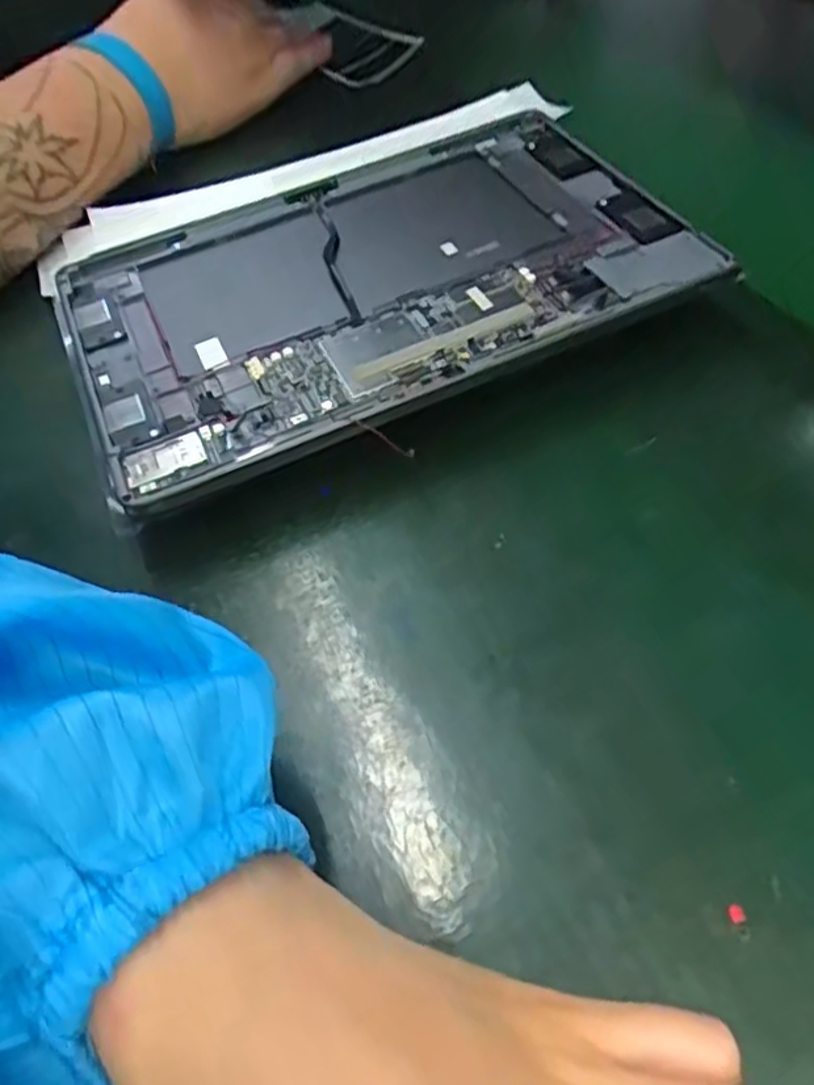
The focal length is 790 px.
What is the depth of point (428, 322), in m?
0.343
